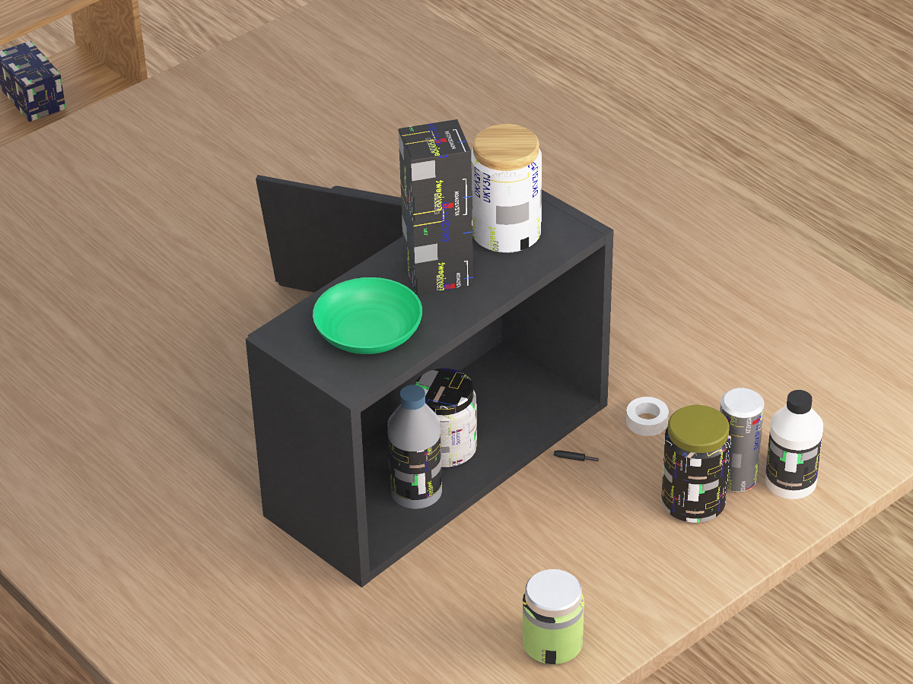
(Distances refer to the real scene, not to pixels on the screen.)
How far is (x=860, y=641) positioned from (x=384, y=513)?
107.4cm

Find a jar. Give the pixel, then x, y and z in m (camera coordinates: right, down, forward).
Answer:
(695, 463), at (0.286, 0.146, 2.784)

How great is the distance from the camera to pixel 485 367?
305.9 cm

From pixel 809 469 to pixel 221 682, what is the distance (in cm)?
76.3

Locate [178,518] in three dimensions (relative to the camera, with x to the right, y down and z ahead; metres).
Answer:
(-0.343, 0.218, 2.877)

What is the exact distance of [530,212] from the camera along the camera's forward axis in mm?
2767

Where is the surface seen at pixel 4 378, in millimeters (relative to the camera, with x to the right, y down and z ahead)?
(-598, 49, 3079)

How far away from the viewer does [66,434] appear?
2996mm

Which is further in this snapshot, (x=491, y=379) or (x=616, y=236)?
(x=616, y=236)

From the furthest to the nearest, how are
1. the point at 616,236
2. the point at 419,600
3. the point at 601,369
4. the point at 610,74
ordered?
the point at 610,74 → the point at 616,236 → the point at 601,369 → the point at 419,600

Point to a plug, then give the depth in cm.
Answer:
(573, 455), 293.9 cm

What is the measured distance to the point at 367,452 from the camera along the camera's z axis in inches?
115.75

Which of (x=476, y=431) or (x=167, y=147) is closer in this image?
(x=476, y=431)

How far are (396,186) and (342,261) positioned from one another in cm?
28.7

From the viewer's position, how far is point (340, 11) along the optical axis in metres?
3.735

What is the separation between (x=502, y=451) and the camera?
2.938m

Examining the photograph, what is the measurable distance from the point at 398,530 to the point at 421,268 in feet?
1.106

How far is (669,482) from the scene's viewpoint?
2.830 meters

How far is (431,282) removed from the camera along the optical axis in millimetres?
2737
